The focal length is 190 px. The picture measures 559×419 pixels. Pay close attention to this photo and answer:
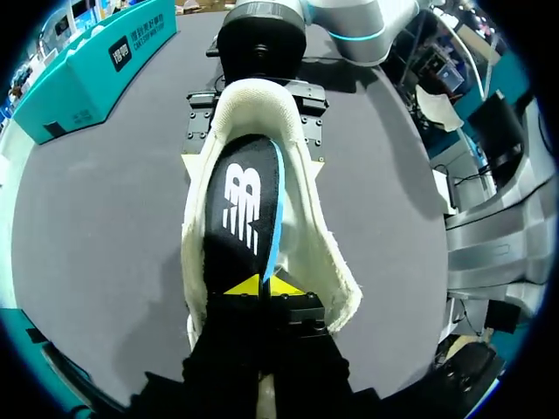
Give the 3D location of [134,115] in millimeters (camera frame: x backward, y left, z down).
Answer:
(-188, 204, -137)

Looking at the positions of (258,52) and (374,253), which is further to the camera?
(374,253)

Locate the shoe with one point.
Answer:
[323,254]

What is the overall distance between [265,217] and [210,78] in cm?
26.0

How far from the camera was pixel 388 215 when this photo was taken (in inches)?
8.47

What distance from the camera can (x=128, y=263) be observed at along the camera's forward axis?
144mm

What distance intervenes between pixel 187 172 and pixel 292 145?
5.16 inches

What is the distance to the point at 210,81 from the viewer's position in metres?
0.226

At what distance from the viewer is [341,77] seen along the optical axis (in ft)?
0.956

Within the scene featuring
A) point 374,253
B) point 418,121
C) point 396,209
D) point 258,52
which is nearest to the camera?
point 258,52

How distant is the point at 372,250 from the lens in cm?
19.7

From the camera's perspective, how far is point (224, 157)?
114mm

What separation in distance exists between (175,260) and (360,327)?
0.711 feet

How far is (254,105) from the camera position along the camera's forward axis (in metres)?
0.086

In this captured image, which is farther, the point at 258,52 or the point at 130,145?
the point at 130,145

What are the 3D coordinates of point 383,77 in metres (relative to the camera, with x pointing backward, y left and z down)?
(-0.351, -0.309, -0.370)

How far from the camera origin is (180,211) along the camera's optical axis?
0.558ft

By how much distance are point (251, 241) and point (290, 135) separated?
0.066 metres
